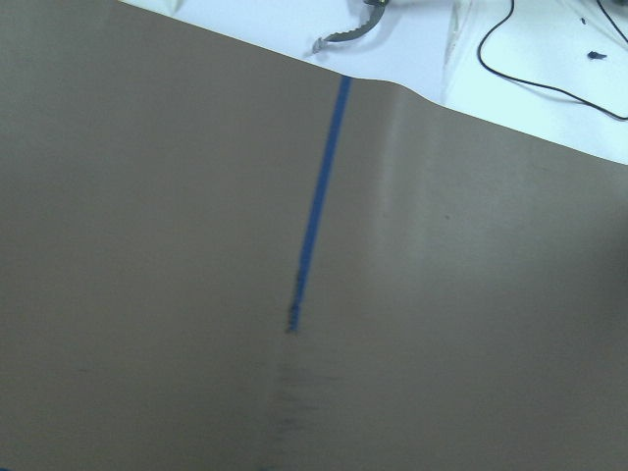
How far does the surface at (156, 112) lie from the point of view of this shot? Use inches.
About 16.2 in
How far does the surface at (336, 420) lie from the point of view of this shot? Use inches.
About 14.3 in
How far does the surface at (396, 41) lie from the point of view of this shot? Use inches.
About 23.5 in
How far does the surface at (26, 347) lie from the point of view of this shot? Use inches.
About 13.5 in
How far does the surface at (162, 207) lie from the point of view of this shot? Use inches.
About 15.3 in
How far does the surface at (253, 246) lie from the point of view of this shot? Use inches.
About 15.4 in
